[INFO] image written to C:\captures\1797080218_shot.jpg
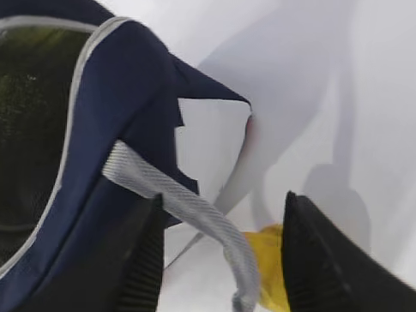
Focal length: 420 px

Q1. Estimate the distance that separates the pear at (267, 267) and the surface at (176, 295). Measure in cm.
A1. Approx. 13.6cm.

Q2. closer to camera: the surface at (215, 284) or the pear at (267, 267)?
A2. The pear at (267, 267).

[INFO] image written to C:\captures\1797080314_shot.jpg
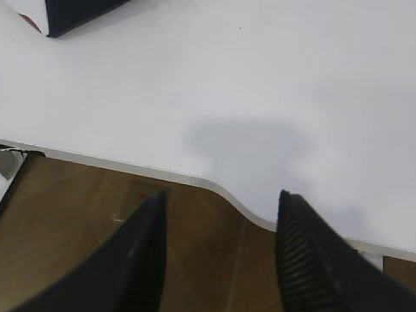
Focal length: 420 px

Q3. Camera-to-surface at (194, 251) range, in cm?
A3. Approx. 112.0cm.

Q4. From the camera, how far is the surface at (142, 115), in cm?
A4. Approx. 37.3cm.

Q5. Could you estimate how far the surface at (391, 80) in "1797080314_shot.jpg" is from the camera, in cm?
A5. Approx. 39.1cm.

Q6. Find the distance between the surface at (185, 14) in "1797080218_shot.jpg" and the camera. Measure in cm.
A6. Approx. 48.9cm.

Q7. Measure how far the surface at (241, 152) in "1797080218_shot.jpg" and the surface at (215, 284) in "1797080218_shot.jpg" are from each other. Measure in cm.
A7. Approx. 11.8cm.

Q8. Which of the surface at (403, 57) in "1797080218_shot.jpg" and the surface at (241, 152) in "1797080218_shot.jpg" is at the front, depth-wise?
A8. The surface at (403, 57) in "1797080218_shot.jpg".

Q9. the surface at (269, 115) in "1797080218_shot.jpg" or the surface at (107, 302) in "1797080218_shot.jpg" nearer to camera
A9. The surface at (107, 302) in "1797080218_shot.jpg".

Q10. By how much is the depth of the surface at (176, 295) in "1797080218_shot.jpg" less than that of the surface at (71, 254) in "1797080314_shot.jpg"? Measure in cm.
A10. 73.3cm.

